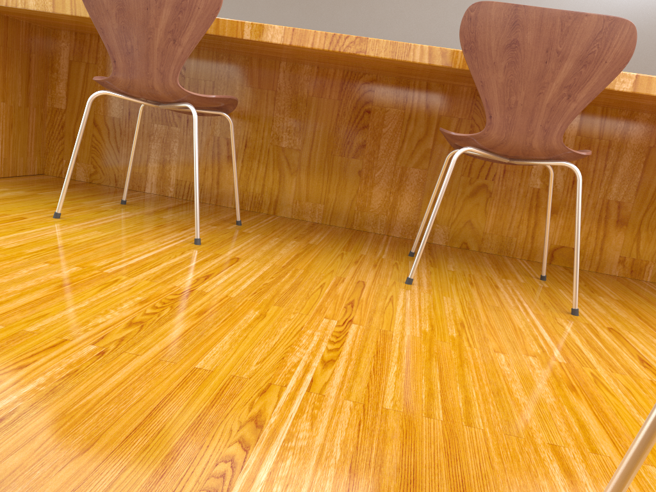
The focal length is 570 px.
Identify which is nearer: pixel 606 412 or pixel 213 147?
pixel 606 412

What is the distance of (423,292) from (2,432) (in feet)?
3.21

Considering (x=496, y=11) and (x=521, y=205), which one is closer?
(x=496, y=11)

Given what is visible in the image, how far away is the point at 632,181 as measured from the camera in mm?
1930

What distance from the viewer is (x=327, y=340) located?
0.97 meters

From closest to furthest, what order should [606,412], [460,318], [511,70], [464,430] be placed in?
[464,430] → [606,412] → [460,318] → [511,70]

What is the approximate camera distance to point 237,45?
69.3 inches

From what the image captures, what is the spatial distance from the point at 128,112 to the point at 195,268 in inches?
45.2

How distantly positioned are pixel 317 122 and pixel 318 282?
3.01 ft

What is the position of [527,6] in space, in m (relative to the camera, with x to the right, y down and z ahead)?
(0.45, -0.54, 1.27)

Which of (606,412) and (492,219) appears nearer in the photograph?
(606,412)

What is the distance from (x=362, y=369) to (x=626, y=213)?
148 cm

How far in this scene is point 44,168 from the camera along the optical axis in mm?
2262

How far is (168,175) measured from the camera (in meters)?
2.19

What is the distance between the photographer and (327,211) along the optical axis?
6.93ft

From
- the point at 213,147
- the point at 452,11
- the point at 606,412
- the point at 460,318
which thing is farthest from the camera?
the point at 213,147

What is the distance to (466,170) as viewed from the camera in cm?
201

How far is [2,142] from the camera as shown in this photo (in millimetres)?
2015

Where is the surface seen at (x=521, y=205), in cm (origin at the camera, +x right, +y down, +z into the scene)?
(68, -14, 200)

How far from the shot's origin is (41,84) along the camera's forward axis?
7.10 ft

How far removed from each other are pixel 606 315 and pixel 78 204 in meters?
1.56

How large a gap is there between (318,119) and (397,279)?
2.74 feet

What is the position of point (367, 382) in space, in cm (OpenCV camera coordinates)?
(6, 20, 83)
